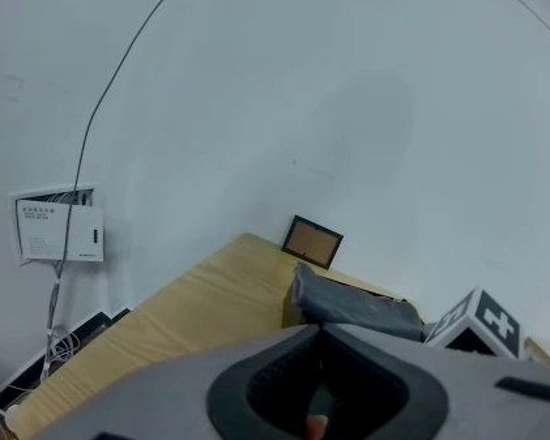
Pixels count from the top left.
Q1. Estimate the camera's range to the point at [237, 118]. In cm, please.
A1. approximately 55cm

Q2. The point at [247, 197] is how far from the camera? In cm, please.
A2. approximately 58cm

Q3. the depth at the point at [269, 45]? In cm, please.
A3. approximately 48cm

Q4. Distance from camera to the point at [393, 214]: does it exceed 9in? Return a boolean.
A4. true

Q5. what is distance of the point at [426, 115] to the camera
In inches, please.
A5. approximately 16in

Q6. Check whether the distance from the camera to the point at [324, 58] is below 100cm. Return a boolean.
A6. true

